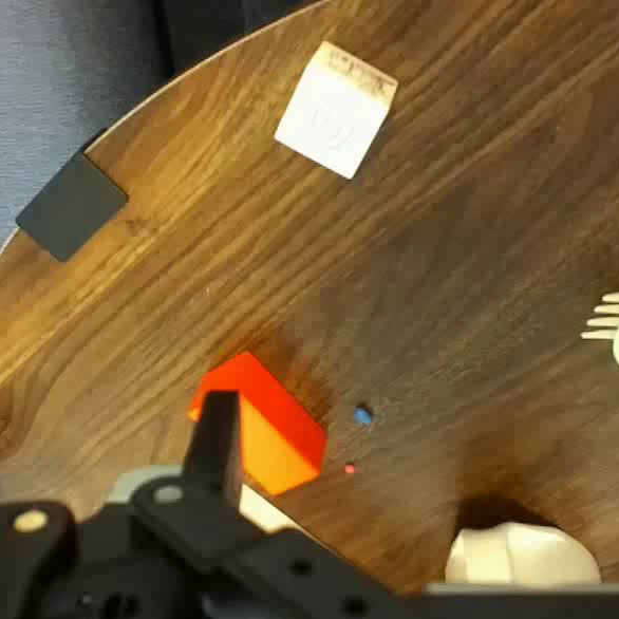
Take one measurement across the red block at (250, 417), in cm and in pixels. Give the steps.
True span ~ 6.9 cm
Opposite edges: (208, 371), (310, 481)
Span in the image = sqrt((310 - 208)**2 + (481 - 371)**2) = 150 px
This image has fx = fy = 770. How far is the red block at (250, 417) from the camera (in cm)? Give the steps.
Depth = focal length * true span / span in the image = 770 * 6.9 / 150 = 35.4 cm
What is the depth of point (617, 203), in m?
0.302
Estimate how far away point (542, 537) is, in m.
0.362
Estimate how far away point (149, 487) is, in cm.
11.6
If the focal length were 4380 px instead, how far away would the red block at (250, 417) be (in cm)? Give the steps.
Depth = focal length * true span / span in the image = 4380 * 6.9 / 150 = 201.5 cm
